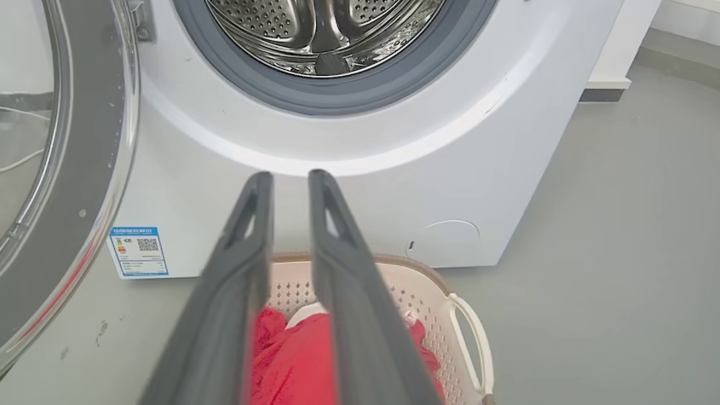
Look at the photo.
Quick one: depth of pixel (161, 257) in centimeters? Digits only.
58.9

the camera and pixel (558, 1) more than 18 centimetres apart?
Yep

Pixel (630, 130) — depth in centimeters? Digits only.
116.5

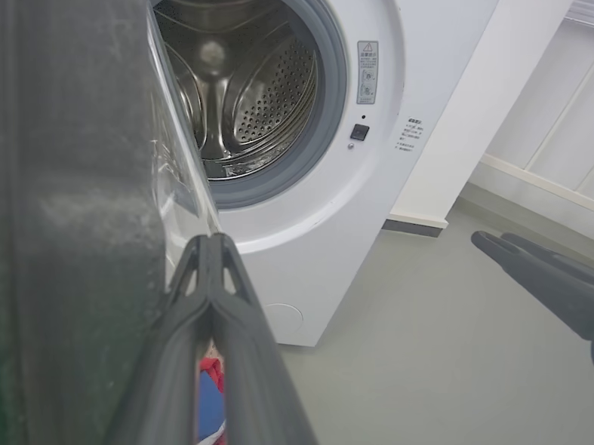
Quick one: depth of pixel (590, 422) in centimeters? Digits only.
91.4

the camera and pixel (285, 87) more than 40 centimetres apart?
Yep

Pixel (478, 437) — depth in centimeters? Digits only.
78.0

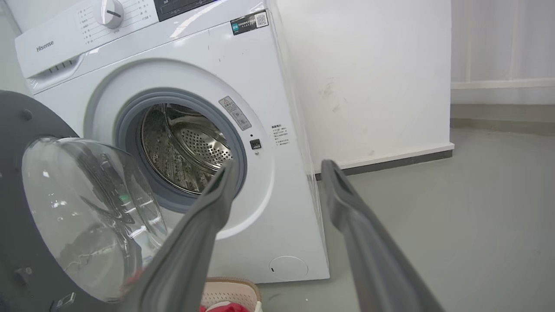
Quick one: depth of pixel (383, 271) in centimeters? Digits only.
6.1

the camera and pixel (218, 14) more than 30 centimetres apart?
Yep

Pixel (319, 32) — depth in centimeters? Digits only.
87.5

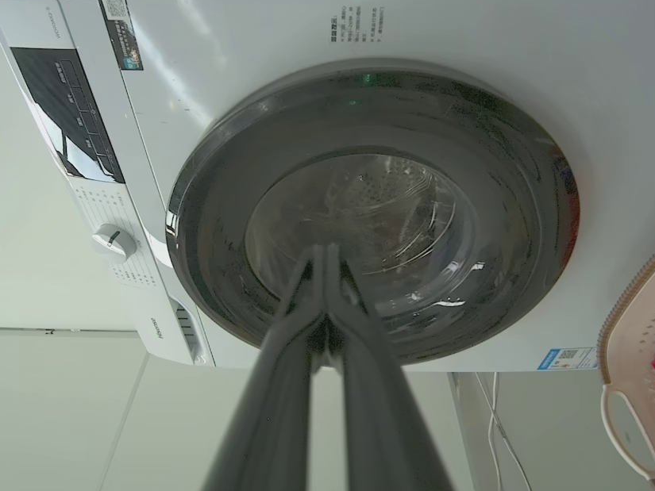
Quick one: depth of pixel (497, 423) in centimeters? Digits only.
122.2

the camera and pixel (639, 247) more than 30 centimetres apart?
Yep

Pixel (479, 461) — depth in centimeters? Digits only.
125.0

